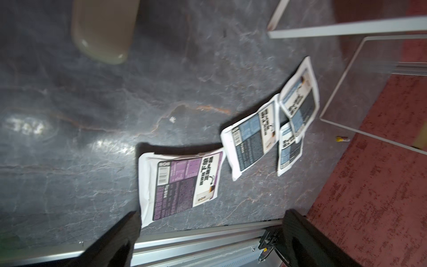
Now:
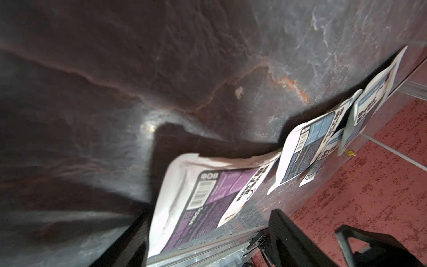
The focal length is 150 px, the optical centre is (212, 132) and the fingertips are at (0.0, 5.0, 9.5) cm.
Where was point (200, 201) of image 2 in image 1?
[164, 180]
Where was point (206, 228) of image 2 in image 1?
[182, 205]
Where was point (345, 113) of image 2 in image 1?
[278, 110]
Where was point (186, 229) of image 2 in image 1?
[164, 201]
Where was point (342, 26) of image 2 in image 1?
[225, 72]
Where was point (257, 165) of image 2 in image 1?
[199, 156]
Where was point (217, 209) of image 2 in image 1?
[184, 189]
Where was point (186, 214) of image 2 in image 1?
[158, 189]
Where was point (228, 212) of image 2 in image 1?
[198, 194]
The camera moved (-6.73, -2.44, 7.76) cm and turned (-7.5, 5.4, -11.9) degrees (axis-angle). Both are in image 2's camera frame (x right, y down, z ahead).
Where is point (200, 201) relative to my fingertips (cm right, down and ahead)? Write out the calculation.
Same point in image 1: (164, 180)
Lens distortion: small
Without the rotation = (164, 180) rotated by (7.5, -5.4, 11.9) degrees = (143, 148)
Parallax in x = 143 - 200 = -57 px
Pixels from centre = 143 - 212 = -69 px
Depth = (focal length * move right - pixels from centre * move ahead) / parallax = (150 * (-6.73) - (-69) * 7.76) / (-57) = (-1009.5 - (-535.44)) / (-57) = -474.06 / (-57) = 8.3 cm
Right of the camera ~ -0.6 cm
Down from the camera ~ 3.6 cm
From the fingertips = (right, down, depth) - fingertips = (-0.6, 3.6, 8.3) - (0.0, 5.0, 9.5) = (-0.6, -1.4, -1.2) cm
Between the fingers? no
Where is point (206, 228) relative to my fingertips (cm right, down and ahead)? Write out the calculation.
Same point in image 1: (182, 205)
Lens distortion: small
Without the rotation = (182, 205) rotated by (7.5, -5.4, 11.9) degrees = (157, 175)
Parallax in y = 175 - 228 = -53 px
Pixels from centre = 175 - 132 = 43 px
Depth = (focal length * move down - pixels from centre * move ahead) / parallax = (150 * (-2.44) - 43 * 7.76) / (-53) = (-366 - 333.68) / (-53) = -699.68 / (-53) = 13.2 cm
Right of the camera ~ -0.5 cm
Down from the camera ~ 7.9 cm
From the fingertips = (right, down, depth) - fingertips = (-0.5, 7.9, 13.2) - (0.0, 5.0, 9.5) = (-0.5, 2.9, 3.7) cm
Between the fingers? no
